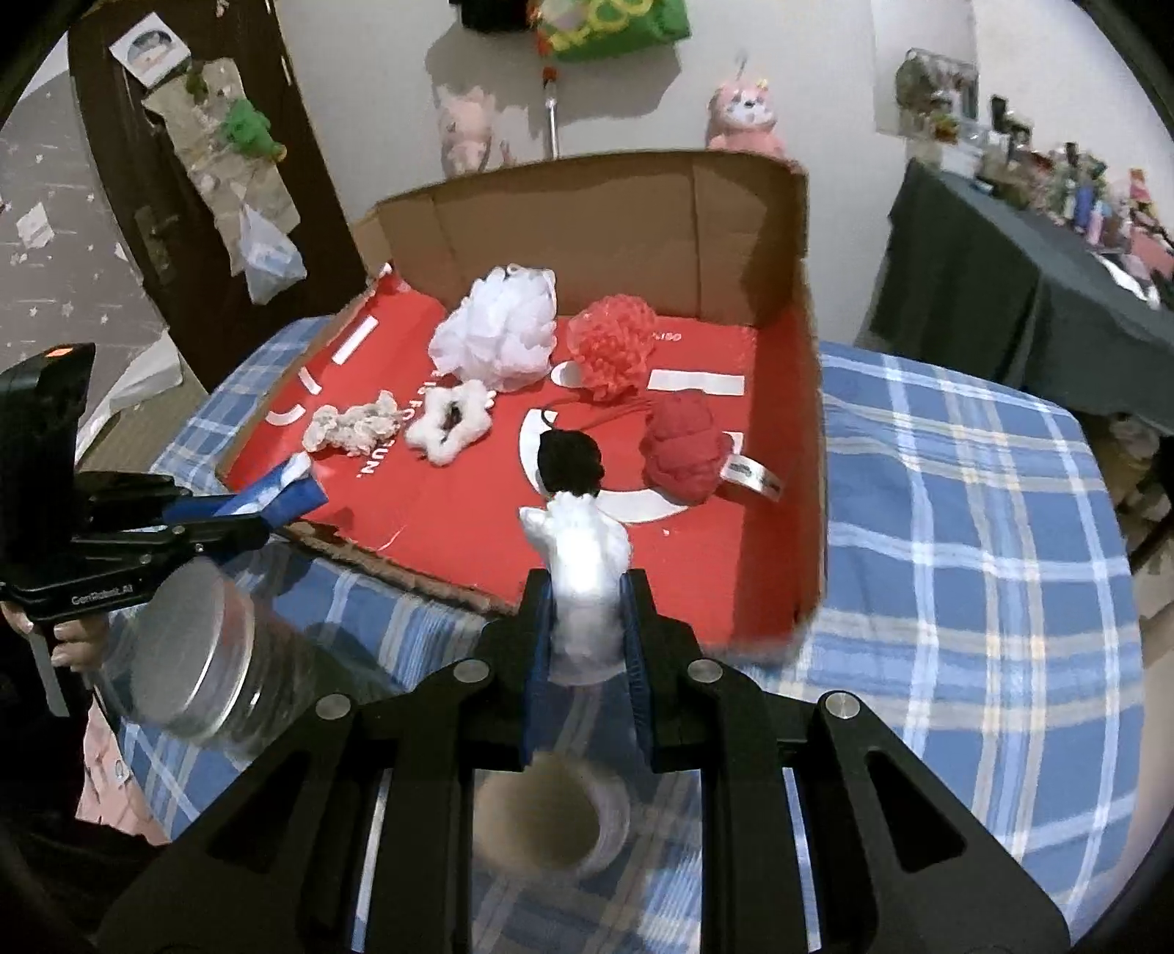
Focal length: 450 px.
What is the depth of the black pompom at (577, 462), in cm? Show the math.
True size ≈ 3.4 cm
Edges: (537, 461), (601, 463)
Size in the image = sqrt((601 - 537)^2 + (463 - 461)^2) = 64 px
Distance = focal length * true size / size in the image = 450 * 3.4 / 64 = 23.9 cm
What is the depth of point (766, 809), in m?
0.043
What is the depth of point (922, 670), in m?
0.148
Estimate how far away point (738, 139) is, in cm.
79.2
